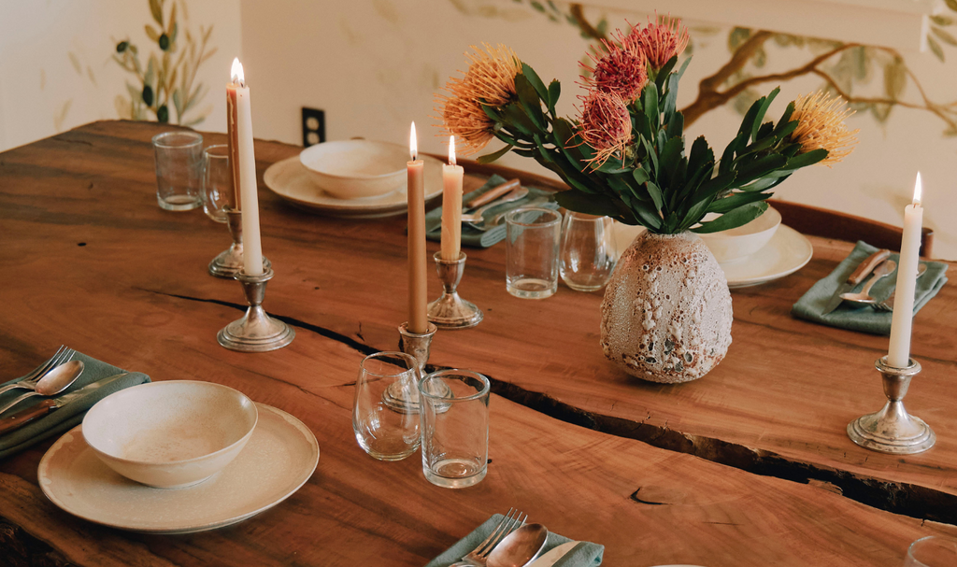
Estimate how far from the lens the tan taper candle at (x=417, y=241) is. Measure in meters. 1.34 metres.
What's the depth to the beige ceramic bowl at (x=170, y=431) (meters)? Around 1.31 metres.
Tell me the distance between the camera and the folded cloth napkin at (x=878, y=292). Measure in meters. It's about 1.67 metres away.
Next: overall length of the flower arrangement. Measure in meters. Around 0.43 metres long.
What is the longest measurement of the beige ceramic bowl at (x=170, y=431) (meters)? It comes to about 0.17 metres.
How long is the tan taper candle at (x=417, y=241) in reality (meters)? My estimate is 0.22 metres.
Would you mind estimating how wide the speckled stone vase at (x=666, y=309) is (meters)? That'd be about 0.16 metres.
